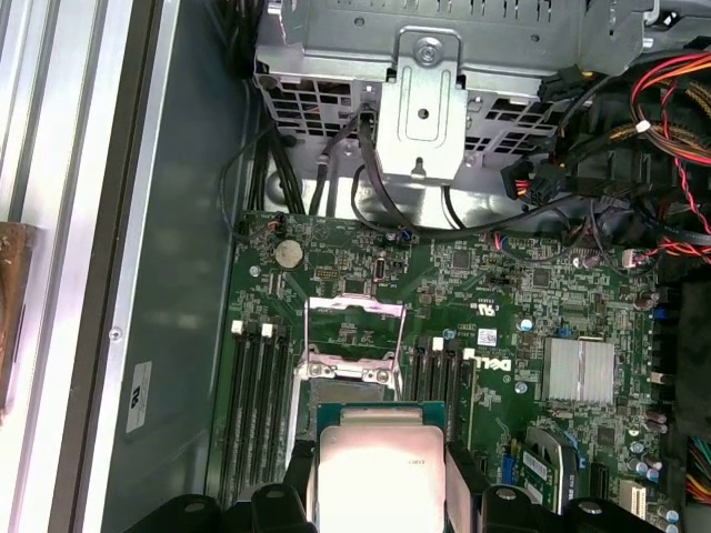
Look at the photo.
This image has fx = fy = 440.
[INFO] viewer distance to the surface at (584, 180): 24.9 centimeters.
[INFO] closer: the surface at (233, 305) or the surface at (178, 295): The surface at (178, 295).
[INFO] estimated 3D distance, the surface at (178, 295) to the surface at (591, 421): 28.3 centimeters.
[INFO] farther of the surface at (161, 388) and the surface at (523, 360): The surface at (523, 360).
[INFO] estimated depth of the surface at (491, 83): 24.5 centimeters.
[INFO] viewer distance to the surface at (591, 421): 30.4 centimeters.
